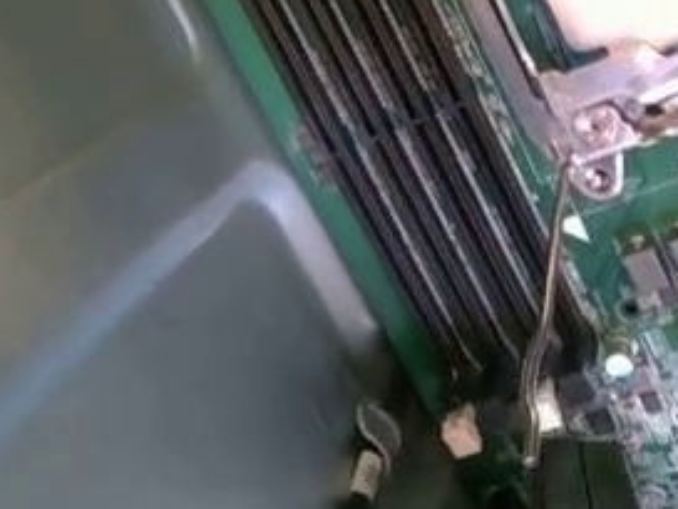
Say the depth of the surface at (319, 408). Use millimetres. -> roughly 216 mm
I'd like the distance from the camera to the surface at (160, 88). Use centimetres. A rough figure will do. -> roughly 20 cm
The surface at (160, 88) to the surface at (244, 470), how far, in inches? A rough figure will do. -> roughly 3 in
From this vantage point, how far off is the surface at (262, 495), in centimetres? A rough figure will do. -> roughly 19 cm
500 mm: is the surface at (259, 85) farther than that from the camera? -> no
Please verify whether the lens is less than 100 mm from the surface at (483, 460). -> no
